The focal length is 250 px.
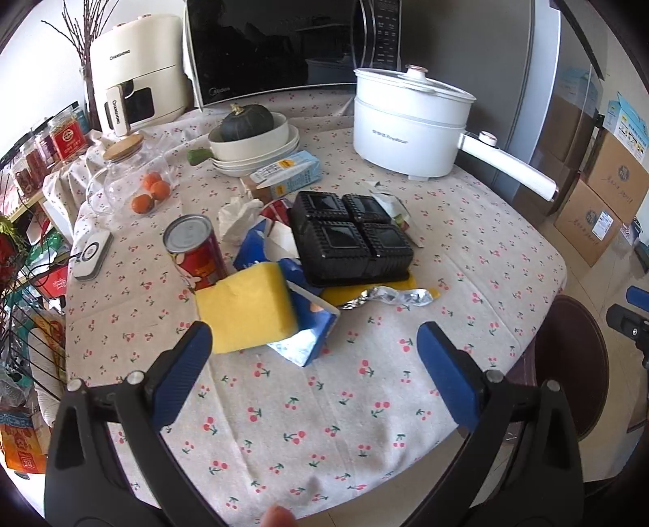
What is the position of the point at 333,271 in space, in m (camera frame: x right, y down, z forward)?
(0.016, 0.014, 0.208)

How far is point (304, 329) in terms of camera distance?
19.6cm

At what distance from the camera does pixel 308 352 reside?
194mm

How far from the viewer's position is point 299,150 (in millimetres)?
485

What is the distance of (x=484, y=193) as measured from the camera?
39.4 centimetres

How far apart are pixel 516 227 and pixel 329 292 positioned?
0.36m

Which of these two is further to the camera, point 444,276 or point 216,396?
point 444,276

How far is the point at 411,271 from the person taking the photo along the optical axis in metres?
0.27

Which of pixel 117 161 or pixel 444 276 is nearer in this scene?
pixel 444 276

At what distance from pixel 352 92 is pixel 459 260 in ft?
1.57

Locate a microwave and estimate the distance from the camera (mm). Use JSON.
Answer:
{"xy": [276, 45], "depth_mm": 346}

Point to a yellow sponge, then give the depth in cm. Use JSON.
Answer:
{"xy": [243, 312], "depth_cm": 18.5}

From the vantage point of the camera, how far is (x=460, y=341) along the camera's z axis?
0.21 meters

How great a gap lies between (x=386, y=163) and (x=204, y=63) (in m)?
0.39

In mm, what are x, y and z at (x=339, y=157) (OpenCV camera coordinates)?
(50, -190, 460)

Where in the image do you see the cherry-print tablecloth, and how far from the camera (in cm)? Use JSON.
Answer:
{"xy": [325, 405], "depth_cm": 18.6}

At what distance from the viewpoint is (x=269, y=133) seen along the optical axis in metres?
0.37

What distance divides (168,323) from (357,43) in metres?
0.60

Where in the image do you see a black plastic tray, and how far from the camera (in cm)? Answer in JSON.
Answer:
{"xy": [350, 235], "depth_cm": 22.1}

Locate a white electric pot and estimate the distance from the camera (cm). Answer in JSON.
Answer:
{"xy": [409, 126], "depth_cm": 33.7}

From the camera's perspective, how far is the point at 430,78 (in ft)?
1.73

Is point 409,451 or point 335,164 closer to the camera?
point 409,451

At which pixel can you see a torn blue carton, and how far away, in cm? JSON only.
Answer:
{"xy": [312, 328], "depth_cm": 19.4}
